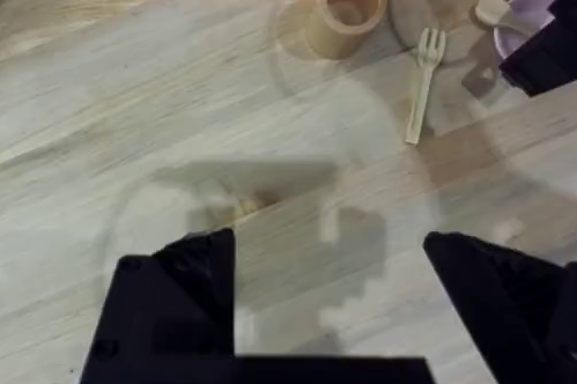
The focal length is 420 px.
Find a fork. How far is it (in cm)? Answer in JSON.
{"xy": [433, 41], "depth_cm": 40.8}
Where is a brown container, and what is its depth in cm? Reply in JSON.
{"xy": [335, 45], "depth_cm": 37.9}
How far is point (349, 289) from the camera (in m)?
0.407
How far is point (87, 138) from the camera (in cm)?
40.4
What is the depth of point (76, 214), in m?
0.403
